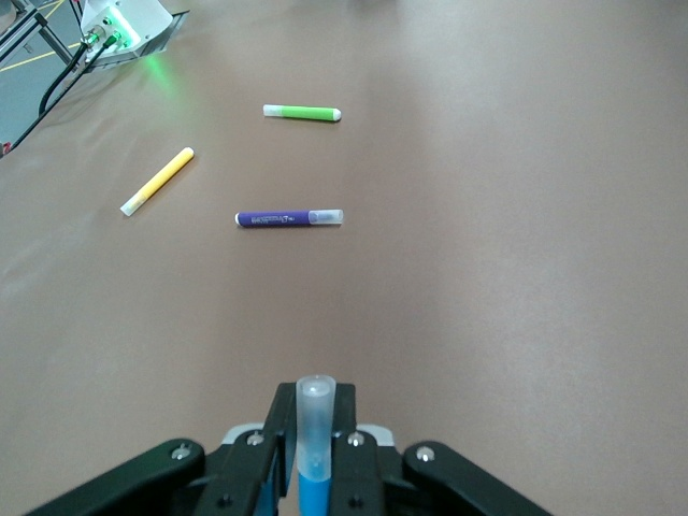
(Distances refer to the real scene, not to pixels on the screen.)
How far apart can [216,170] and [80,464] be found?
0.374 metres

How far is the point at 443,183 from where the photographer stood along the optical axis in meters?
0.438

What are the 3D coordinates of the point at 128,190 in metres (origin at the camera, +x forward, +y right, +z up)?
(0.609, -0.321, 0.101)

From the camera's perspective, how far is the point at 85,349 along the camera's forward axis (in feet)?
1.462

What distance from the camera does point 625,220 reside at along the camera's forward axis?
35.2 centimetres

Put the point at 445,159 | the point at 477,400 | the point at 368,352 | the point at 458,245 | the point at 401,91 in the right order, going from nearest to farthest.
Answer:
the point at 477,400
the point at 368,352
the point at 458,245
the point at 445,159
the point at 401,91

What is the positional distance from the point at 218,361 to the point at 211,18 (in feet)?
2.855

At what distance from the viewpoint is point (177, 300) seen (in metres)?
0.449

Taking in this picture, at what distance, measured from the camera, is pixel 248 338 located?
393mm

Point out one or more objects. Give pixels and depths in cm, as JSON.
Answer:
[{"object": "blue marker", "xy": [313, 452], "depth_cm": 14.1}]

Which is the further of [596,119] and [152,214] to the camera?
[152,214]

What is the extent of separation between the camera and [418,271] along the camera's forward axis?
15.06 inches

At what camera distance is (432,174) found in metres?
0.451

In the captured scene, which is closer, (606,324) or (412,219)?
(606,324)

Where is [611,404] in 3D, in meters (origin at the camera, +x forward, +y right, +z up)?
(0.277, 0.178, -0.097)

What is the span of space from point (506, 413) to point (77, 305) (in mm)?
479

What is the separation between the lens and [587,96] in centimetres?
45.3

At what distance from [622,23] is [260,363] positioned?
58.5 cm
